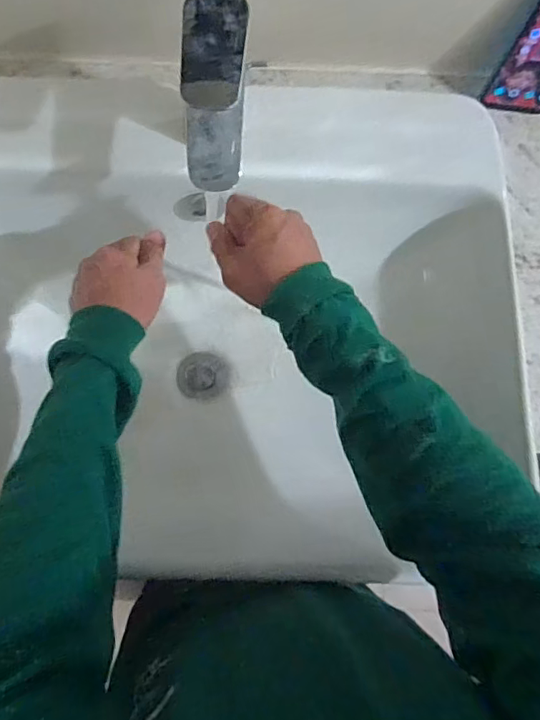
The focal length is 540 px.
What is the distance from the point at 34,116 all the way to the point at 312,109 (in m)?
0.272

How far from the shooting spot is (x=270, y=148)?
1.710 feet

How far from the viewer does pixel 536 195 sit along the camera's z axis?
592 millimetres

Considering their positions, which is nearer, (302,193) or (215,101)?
(215,101)

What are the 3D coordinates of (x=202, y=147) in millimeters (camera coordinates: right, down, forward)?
(-51, -159, 392)

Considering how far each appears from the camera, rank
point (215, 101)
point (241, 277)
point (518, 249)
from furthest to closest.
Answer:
point (518, 249)
point (241, 277)
point (215, 101)

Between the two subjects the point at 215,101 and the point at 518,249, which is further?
the point at 518,249

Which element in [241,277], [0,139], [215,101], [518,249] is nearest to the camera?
[215,101]

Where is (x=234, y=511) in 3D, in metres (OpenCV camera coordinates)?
(-0.038, 0.150, 0.558)

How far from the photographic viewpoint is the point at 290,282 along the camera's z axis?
395 mm

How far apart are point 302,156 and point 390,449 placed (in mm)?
307

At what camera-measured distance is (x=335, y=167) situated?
55.1 centimetres

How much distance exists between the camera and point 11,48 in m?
0.526

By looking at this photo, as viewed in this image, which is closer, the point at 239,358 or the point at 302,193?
the point at 302,193

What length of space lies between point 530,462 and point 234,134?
371mm

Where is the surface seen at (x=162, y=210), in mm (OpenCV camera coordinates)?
(-112, -155, 543)

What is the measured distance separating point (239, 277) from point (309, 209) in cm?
19.0

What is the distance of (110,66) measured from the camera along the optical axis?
54.3 centimetres

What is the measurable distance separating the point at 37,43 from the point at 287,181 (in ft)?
0.999

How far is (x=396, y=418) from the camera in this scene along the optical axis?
0.377 metres

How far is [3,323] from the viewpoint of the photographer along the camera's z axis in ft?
1.761

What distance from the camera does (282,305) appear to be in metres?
0.400

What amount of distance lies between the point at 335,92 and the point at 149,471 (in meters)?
0.422
